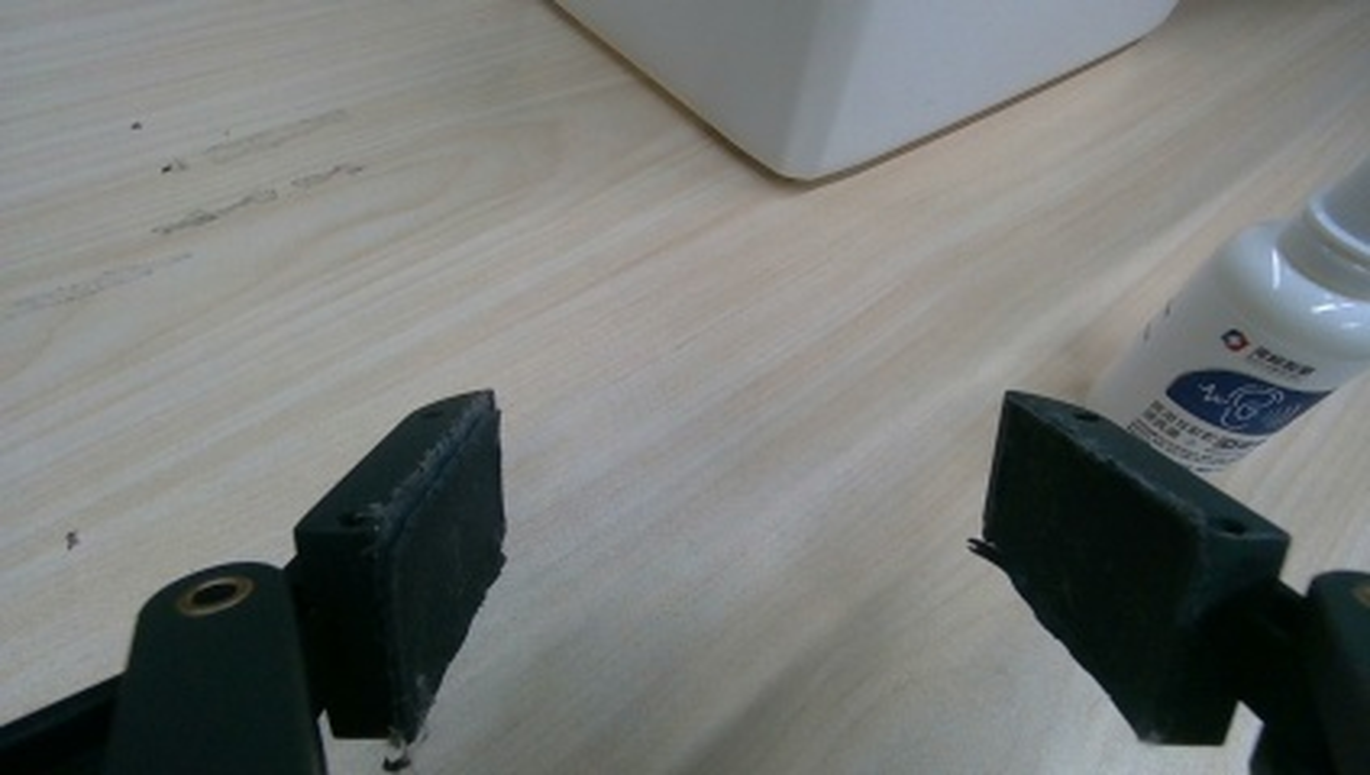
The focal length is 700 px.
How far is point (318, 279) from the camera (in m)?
0.168
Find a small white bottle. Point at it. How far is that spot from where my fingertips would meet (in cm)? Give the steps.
Where the fingertips would meet: at (745, 434), depth ≈ 11.4 cm
Small white bottle: at (1252, 343), depth ≈ 12.1 cm
Forward = object depth − fingertip depth = 12.1 − 11.4 = 0.7 cm
Right of the fingertips ≈ 8.9 cm
Down from the fingertips ≈ -1.5 cm
Straight-line distance = √(forward² + right² + down²) = √(0.7² + 8.9² + (-1.5)²) = 9.1 cm
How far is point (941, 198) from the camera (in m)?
0.211
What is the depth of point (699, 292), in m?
0.177
